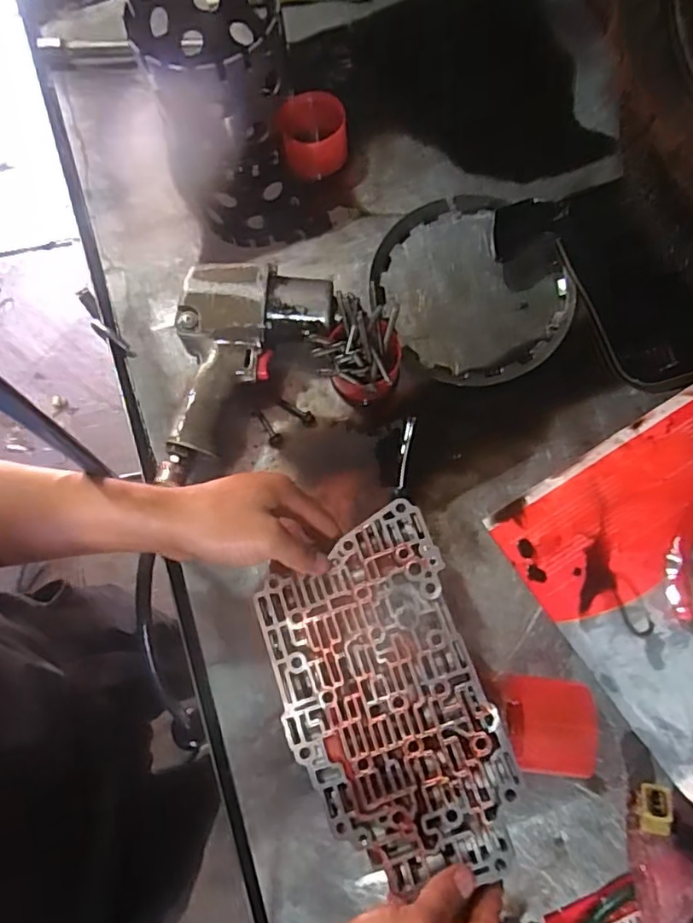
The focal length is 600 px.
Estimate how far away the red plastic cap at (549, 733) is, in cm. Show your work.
Opposite edges: (548, 678), (548, 775)
Real span parallel to the image plane ~ 7.2 cm
Span in pixels = 775 - 678 = 97 px
Depth = focal length * real span / span in pixels = 600 * 7.2 / 97 = 44.5 cm
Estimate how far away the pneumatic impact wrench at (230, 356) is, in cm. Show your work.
Opposite edges: (190, 270), (189, 482)
Real span parallel to the image plane ~ 18.4 cm
Span in pixels = sqrt((190 - 189)**2 + (482 - 270)**2) = 212 px
Depth = focal length * real span / span in pixels = 600 * 18.4 / 212 = 52.1 cm
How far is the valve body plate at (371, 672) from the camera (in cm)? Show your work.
Opposite edges: (355, 527), (486, 883)
Real span parallel to the image plane ~ 26.3 cm
Span in pixels = sqrt((486 - 355)**2 + (883 - 527)**2) = 379 px
Depth = focal length * real span / span in pixels = 600 * 26.3 / 379 = 41.6 cm
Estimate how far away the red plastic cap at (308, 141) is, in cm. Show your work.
Opposite edges: (312, 91), (312, 181)
Real span parallel to the image plane ~ 9.1 cm
Span in pixels = 181 - 91 = 90 px
Depth = focal length * real span / span in pixels = 600 * 9.1 / 90 = 60.7 cm
